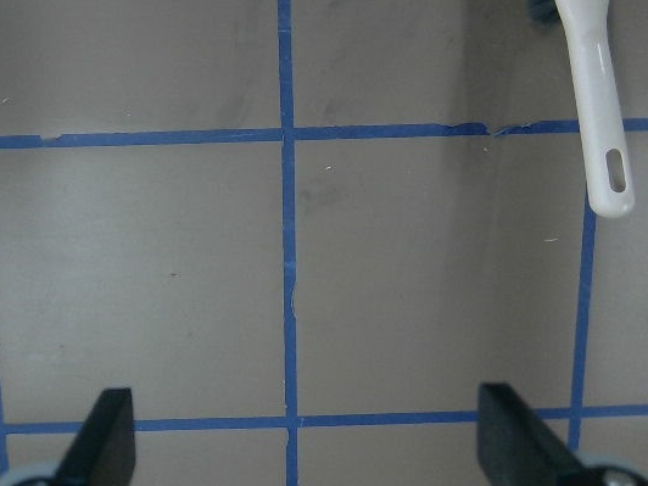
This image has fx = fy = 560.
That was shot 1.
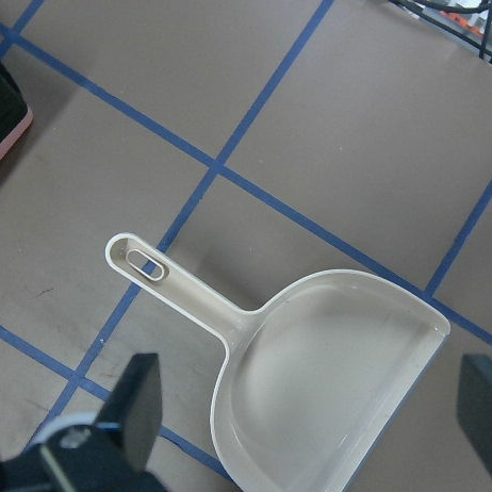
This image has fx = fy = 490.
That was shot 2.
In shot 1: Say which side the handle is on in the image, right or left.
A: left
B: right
B
